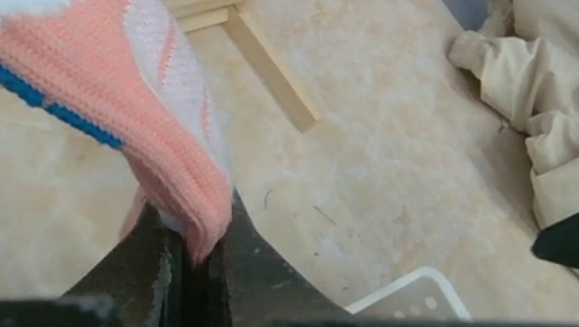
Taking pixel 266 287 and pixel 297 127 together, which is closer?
pixel 266 287

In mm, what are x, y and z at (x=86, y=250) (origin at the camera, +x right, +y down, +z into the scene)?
(-136, 59, 396)

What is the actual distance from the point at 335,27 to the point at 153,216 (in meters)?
0.575

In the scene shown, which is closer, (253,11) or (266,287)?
(266,287)

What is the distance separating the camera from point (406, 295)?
427 mm

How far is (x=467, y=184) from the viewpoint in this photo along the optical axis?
2.121 feet

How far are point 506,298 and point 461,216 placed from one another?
8.1 cm

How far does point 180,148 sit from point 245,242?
0.021 m

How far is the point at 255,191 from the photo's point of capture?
0.497 metres

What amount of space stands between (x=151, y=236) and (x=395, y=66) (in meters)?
0.608

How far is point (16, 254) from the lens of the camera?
1.212 ft

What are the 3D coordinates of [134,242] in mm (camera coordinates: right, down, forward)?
(-26, 13, 101)

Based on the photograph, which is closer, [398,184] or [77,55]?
[77,55]

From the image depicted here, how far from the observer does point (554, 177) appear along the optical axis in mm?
621

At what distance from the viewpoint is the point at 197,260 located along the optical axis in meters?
0.100

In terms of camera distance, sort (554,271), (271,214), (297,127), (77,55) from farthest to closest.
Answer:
1. (554,271)
2. (297,127)
3. (271,214)
4. (77,55)

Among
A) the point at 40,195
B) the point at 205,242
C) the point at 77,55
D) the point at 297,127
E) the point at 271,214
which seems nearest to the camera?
the point at 77,55

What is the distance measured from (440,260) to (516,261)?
10.0cm

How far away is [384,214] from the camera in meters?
0.564

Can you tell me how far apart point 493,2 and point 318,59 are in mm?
308

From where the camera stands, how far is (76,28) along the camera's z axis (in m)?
0.076

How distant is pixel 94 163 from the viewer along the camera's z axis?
0.430 meters

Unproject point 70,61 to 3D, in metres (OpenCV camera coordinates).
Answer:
(-0.027, -0.013, 0.073)
